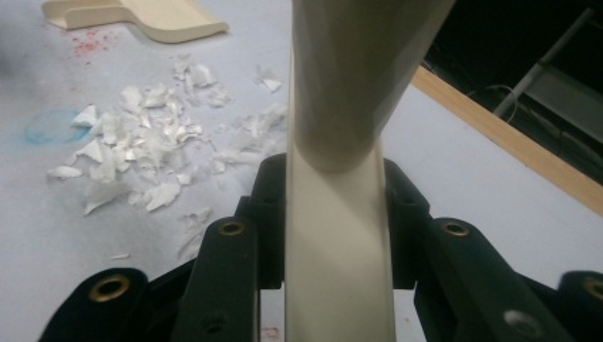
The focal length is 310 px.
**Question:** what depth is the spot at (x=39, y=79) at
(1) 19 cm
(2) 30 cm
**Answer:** (2) 30 cm

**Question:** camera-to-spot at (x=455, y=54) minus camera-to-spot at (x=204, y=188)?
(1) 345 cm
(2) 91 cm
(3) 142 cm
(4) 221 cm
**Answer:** (3) 142 cm

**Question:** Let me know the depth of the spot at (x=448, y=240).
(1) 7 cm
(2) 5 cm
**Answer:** (1) 7 cm

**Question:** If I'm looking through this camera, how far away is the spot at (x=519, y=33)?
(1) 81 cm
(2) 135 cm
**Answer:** (2) 135 cm

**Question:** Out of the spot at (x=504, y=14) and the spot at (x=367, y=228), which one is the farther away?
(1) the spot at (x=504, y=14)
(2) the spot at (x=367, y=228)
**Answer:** (1) the spot at (x=504, y=14)

